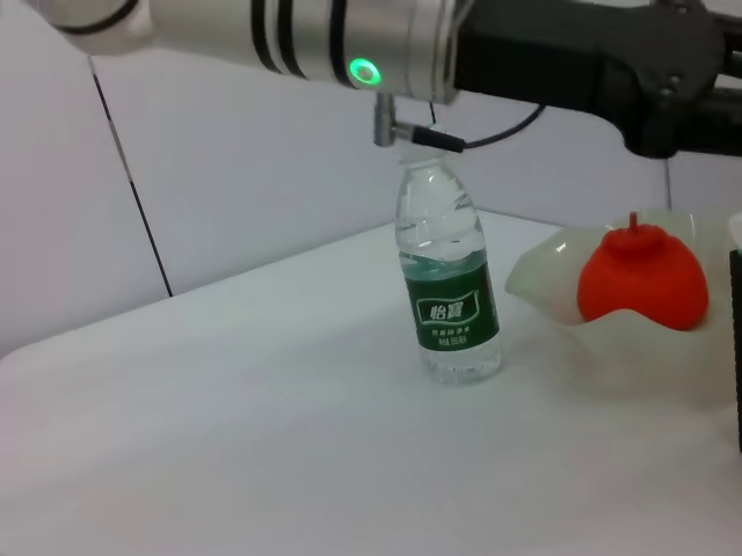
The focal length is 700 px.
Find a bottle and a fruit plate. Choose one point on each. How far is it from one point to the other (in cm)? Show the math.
Bottle: pixel (438, 226), depth ~ 46.6 cm
Fruit plate: pixel (647, 352), depth ~ 43.1 cm
Difference across the image ~ 14.8 cm
Depth difference = 46.6 - 43.1 = 3.5 cm
Distance = sqrt(difference across the image**2 + depth difference**2) = sqrt(14.8**2 + 3.5**2) = 15.2 cm
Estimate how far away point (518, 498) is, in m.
0.368
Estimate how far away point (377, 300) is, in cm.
70.0
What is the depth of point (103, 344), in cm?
75.2
